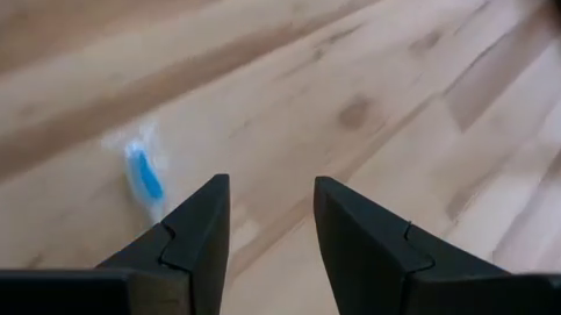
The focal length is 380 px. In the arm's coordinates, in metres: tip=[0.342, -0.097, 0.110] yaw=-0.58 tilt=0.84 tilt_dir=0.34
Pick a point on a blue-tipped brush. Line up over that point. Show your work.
Blue-tipped brush: pixel (145, 184)
Spot straight below the gripper: (151, 213)
Error right in the image ~ -0.008 m
Error up in the image ~ 0.012 m
Image right, in the arm's axes = (cos(yaw), sin(yaw)) = (cos(-0.58), sin(-0.58)) = (0.836, -0.548)
Image up, in the arm's axes = (-sin(yaw), cos(yaw)) = (0.548, 0.836)
Move = error right * image right + error up * image up = -0.008 * (0.836, -0.548) + 0.012 * (0.548, 0.836) = (0.000, 0.014) m
New position = tip + move = (0.342, -0.097) + (0.000, 0.014) = (0.342, -0.083) m
Length of the move = sqrt(0.000**2 + 0.014**2) = 0.014 m
Lined up already (within 0.02 m)? 0.014 < 0.02, so yes
